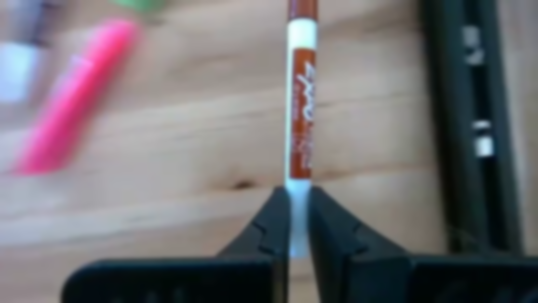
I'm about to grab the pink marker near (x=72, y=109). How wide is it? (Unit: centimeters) 2.2
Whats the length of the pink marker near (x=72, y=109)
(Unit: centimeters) 8.6
